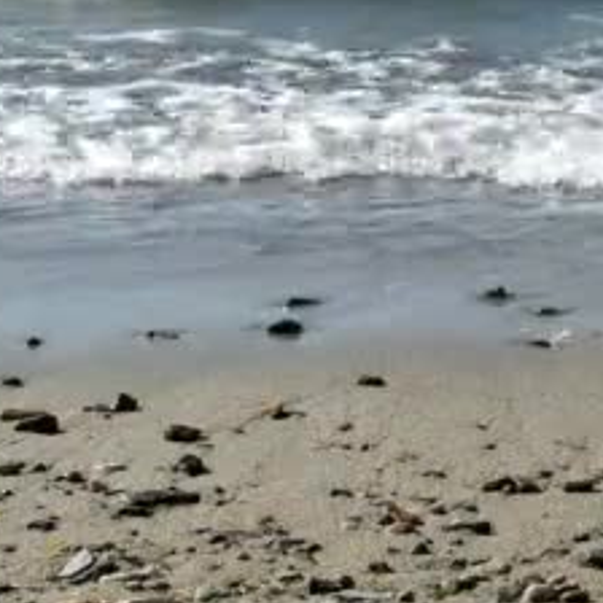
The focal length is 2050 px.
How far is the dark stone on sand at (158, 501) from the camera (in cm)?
528.9
